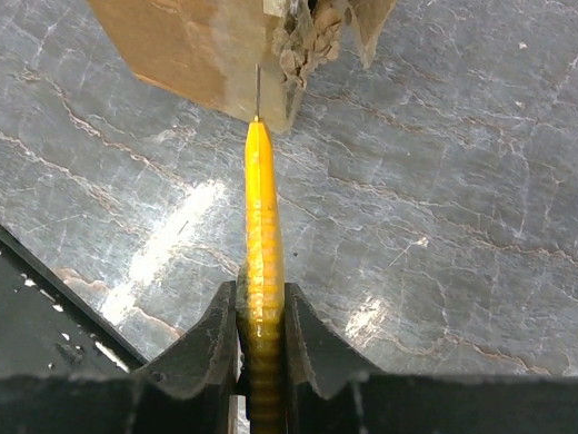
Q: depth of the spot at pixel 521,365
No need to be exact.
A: The depth is 0.19 metres.
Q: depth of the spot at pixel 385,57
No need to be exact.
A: The depth is 0.20 metres.
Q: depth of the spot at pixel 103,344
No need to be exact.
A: The depth is 0.20 metres.
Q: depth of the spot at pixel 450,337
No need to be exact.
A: The depth is 0.19 metres.
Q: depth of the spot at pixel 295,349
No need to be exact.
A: The depth is 0.09 metres.
